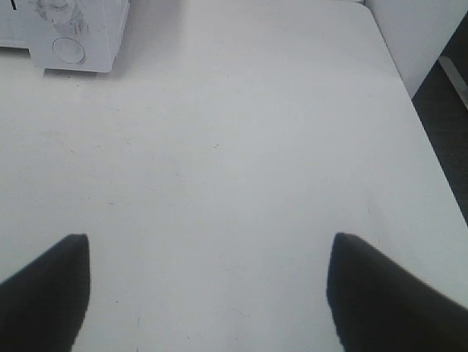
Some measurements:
**Question:** how far away is the round button near <68, 49> from the camera in this shot
In metres, please. Return JSON.
**Answer:** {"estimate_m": 0.484}

**Question:** Across, is the round button near <68, 49> bigger than 0.06 meters? Return JSON.
**Answer:** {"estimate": false}

